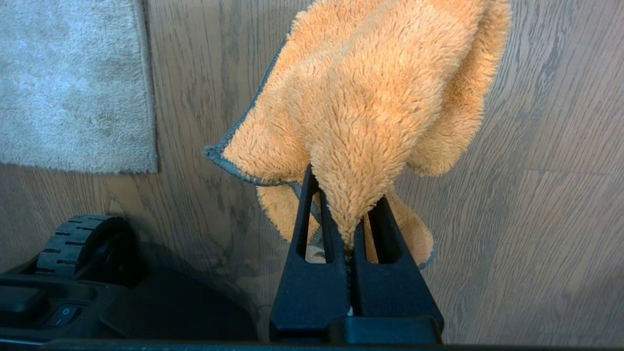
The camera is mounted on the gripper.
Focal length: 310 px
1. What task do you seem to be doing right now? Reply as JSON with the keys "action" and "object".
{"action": "holding or picking up", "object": "orange cloth"}
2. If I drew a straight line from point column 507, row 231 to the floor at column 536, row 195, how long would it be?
approx. 6.9 centimeters
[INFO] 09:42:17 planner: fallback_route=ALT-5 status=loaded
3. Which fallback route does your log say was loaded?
The log says the fallback route loaded was ALT-5.
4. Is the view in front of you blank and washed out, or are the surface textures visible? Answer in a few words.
Surface textures are clearly visible.
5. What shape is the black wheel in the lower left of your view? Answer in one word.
Round
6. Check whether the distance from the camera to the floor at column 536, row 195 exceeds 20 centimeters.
yes
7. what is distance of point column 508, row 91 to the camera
approx. 40.8 centimeters
